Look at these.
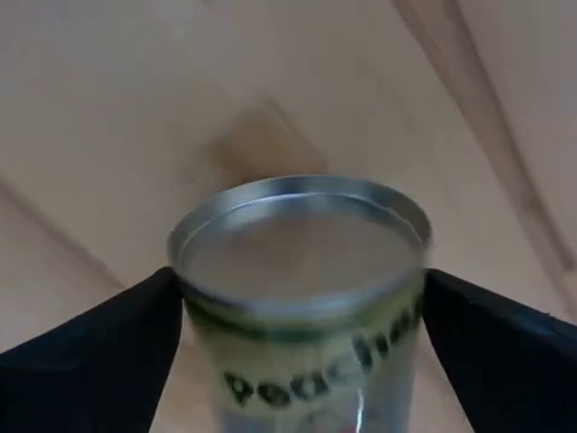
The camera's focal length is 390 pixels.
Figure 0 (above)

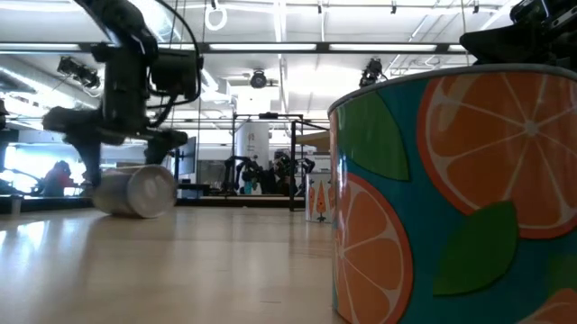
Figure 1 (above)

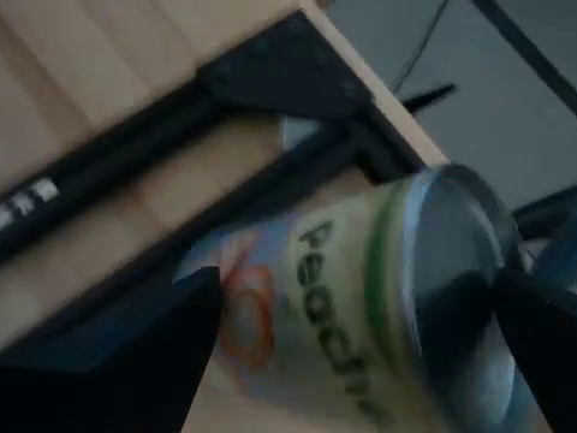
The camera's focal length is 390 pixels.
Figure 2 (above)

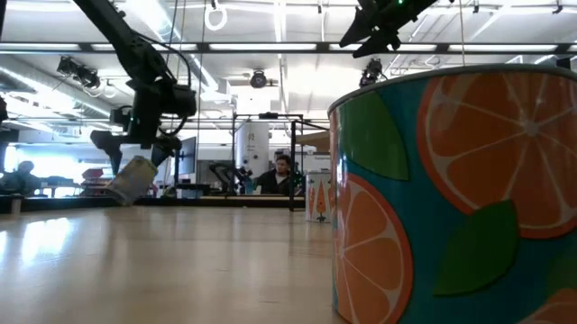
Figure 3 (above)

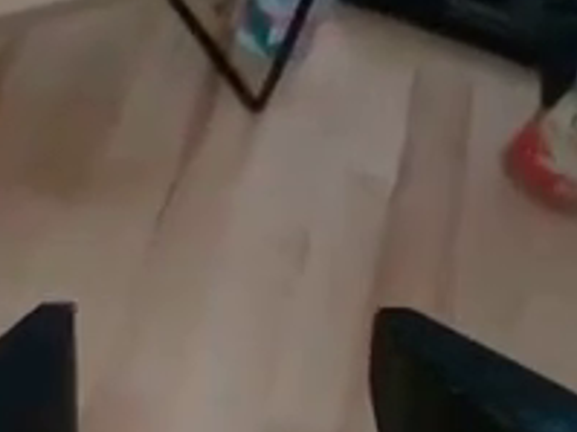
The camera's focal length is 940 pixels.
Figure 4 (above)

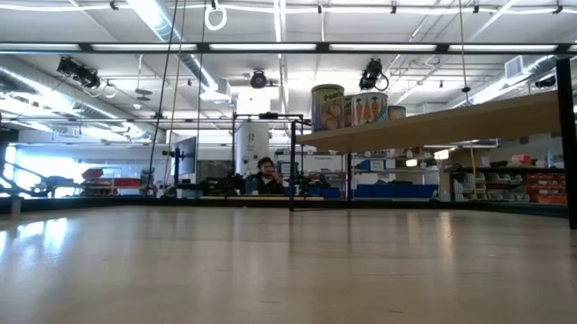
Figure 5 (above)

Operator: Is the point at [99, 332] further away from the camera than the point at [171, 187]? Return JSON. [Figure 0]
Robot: {"estimate": false}
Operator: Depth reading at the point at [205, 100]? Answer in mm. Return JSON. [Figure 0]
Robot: {"estimate_mm": 119}
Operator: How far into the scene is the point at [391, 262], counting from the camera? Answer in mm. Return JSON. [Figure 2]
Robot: {"estimate_mm": 82}
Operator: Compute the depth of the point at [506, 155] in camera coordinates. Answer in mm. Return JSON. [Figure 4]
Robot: {"estimate_mm": 689}
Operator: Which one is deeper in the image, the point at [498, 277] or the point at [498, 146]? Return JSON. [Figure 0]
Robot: {"estimate": "point at [498, 277]"}
